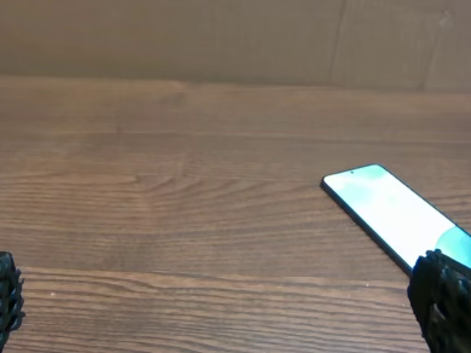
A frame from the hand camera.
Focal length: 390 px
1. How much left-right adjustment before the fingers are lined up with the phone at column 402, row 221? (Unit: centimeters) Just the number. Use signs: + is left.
-17.0
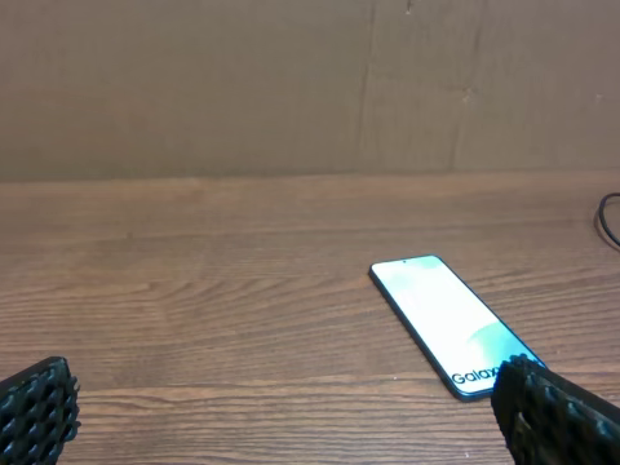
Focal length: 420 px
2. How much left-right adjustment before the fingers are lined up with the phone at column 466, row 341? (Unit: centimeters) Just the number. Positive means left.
-14.6
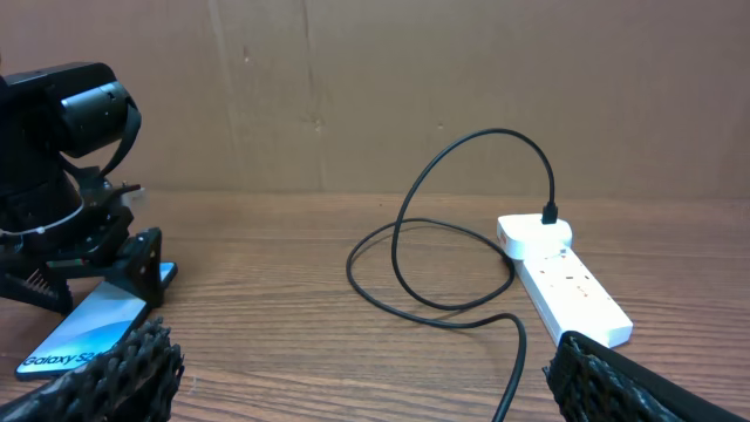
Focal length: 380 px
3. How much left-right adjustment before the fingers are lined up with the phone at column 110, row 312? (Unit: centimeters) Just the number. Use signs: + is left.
+26.1
